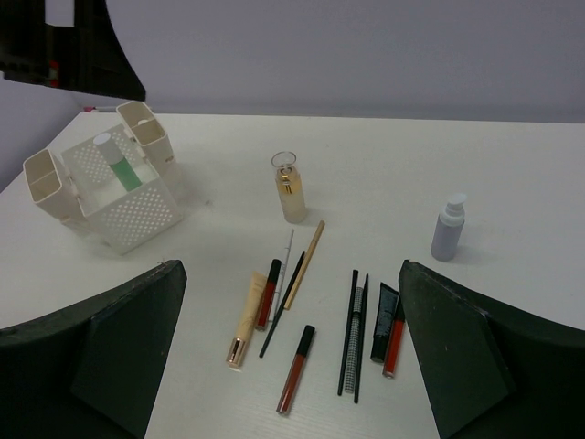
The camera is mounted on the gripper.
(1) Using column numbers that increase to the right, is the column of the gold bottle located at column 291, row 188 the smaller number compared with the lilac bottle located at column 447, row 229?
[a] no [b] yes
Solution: b
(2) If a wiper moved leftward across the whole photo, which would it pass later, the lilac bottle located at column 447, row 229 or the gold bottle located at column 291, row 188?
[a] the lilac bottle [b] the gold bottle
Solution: b
